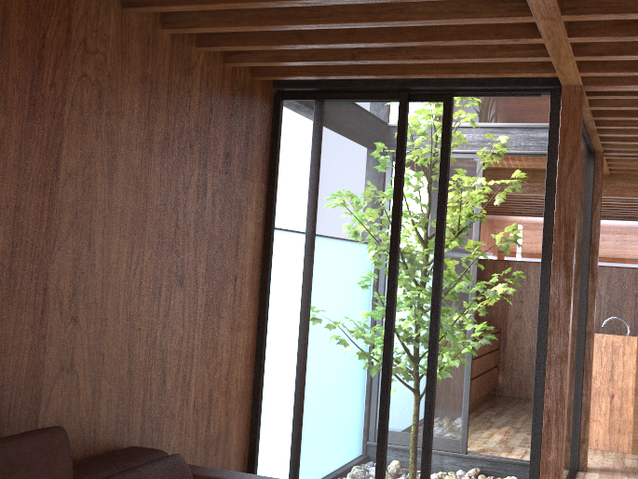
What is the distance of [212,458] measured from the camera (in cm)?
415

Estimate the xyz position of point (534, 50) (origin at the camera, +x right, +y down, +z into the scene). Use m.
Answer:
(0.93, -0.81, 3.50)

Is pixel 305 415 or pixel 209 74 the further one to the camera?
pixel 305 415

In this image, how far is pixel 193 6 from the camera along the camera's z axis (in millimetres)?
3178

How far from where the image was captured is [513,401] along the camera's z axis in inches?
352

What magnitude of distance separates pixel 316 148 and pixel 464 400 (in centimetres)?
263

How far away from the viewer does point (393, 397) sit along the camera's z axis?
429 centimetres

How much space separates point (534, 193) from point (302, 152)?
11.2 ft

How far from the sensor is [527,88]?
4085 mm

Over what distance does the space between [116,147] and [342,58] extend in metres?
1.15

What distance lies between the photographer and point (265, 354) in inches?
178

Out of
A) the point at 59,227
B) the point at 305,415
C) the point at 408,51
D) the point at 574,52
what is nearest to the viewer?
the point at 59,227

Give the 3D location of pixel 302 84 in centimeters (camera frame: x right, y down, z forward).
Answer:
(-9, -84, 449)

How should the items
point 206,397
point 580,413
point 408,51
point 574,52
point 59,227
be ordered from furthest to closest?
point 580,413, point 206,397, point 408,51, point 574,52, point 59,227

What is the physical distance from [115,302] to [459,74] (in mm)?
1891

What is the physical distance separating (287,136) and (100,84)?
1511 millimetres

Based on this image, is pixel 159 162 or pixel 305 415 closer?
pixel 159 162

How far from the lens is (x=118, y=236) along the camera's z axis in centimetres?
334

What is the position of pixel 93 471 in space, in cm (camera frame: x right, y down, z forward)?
(-80, 82, 300)

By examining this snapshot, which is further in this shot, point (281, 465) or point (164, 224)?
point (281, 465)

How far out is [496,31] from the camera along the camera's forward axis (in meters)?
3.29

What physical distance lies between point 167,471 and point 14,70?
1554 millimetres

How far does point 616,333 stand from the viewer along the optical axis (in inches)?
350
